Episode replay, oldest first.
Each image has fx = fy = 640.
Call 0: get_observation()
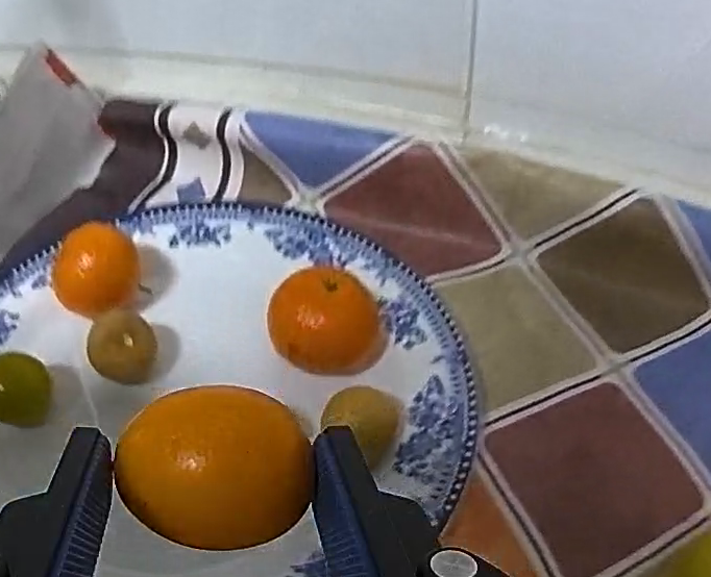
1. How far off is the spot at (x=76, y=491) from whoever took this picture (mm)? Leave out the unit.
91
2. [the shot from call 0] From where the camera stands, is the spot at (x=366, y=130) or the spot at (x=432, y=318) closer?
spot at (x=432, y=318)
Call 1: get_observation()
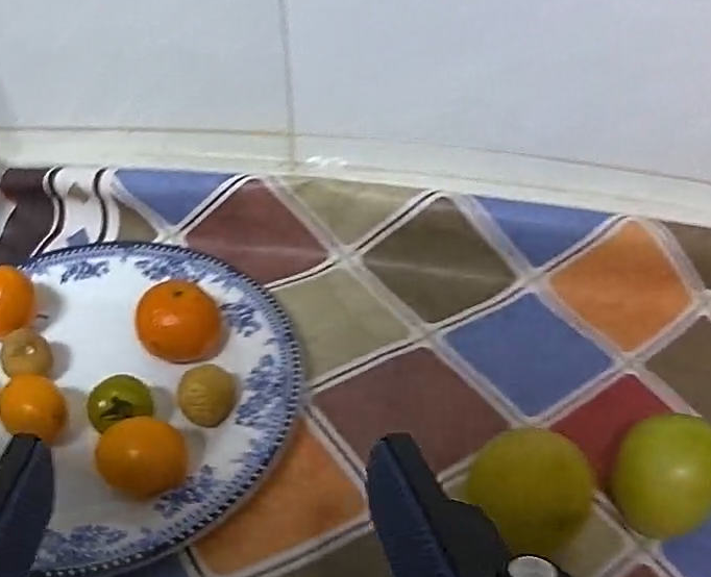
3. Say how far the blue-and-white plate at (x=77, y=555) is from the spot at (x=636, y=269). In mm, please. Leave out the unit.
311
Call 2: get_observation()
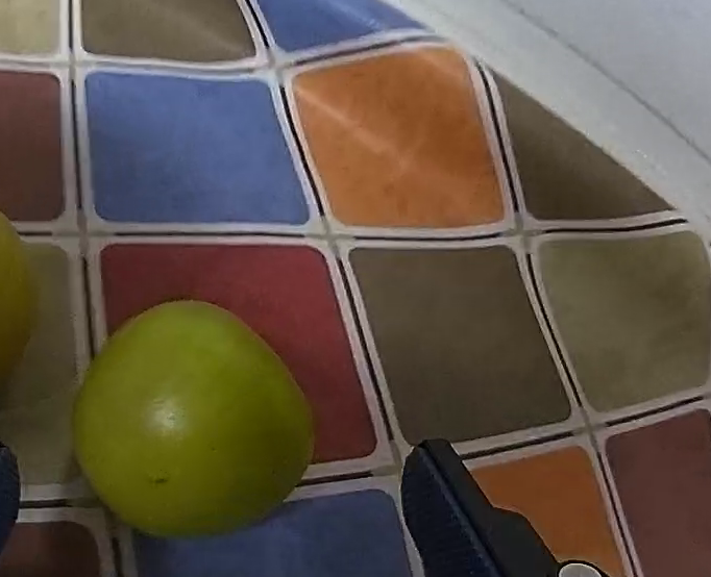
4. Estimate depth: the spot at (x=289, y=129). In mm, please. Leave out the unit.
224
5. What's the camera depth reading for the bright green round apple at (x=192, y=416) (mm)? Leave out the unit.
111
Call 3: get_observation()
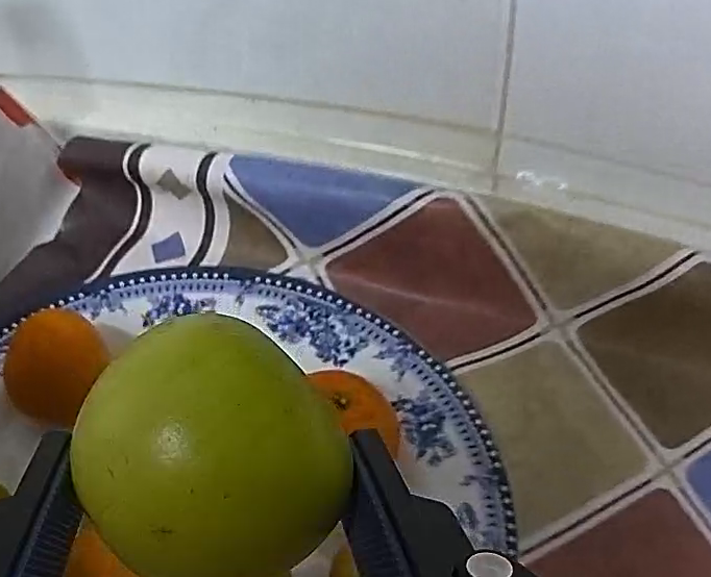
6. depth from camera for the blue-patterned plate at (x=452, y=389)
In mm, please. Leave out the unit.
220
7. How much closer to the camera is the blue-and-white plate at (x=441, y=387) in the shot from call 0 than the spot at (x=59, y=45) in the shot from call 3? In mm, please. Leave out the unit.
52
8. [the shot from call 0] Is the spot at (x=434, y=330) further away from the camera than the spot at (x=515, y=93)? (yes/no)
No.
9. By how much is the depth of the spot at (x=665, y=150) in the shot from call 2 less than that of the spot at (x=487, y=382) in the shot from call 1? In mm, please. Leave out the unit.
78
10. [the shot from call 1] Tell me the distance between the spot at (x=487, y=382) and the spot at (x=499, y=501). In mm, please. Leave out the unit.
96
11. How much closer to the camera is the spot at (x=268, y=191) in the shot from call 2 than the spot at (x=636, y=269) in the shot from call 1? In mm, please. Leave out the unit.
135
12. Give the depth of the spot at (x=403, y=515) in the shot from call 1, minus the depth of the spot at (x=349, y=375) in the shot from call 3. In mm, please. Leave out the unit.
-95
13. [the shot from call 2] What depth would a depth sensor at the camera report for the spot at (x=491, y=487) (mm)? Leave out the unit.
180
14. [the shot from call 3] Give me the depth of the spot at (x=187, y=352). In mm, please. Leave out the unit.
96
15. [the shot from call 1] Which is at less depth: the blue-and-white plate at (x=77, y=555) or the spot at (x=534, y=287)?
blue-and-white plate at (x=77, y=555)
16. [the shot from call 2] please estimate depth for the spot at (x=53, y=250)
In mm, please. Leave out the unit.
162
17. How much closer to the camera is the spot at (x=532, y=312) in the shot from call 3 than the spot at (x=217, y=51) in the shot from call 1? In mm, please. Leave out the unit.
92
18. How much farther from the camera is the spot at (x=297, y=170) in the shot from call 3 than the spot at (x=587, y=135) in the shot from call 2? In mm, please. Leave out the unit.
47
